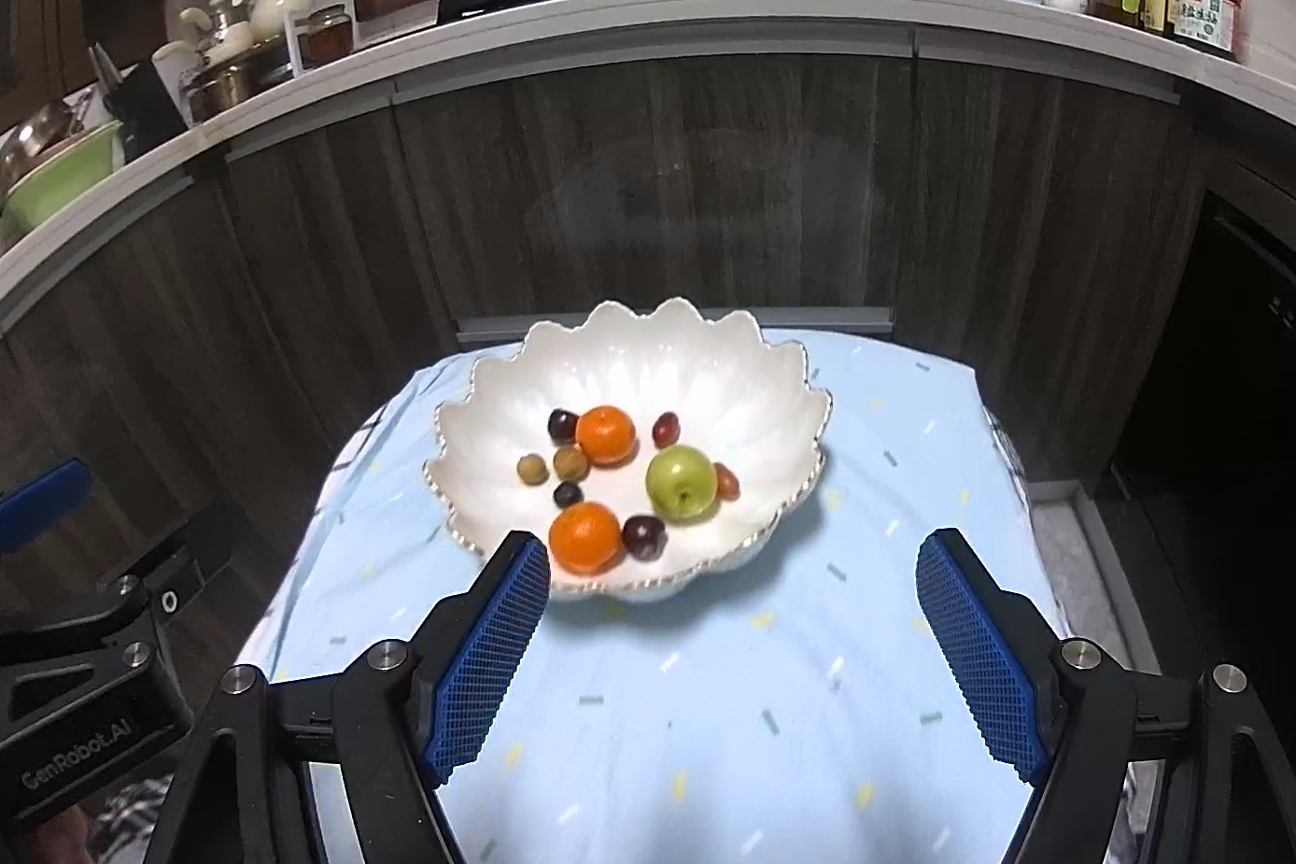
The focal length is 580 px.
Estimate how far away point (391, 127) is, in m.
0.553
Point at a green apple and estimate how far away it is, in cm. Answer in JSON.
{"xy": [679, 477], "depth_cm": 36.6}
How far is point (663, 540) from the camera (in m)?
0.369
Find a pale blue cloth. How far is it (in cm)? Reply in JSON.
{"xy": [752, 759], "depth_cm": 25.7}
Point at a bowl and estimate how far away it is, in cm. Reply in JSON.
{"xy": [741, 397], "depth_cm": 46.1}
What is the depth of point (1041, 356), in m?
0.721
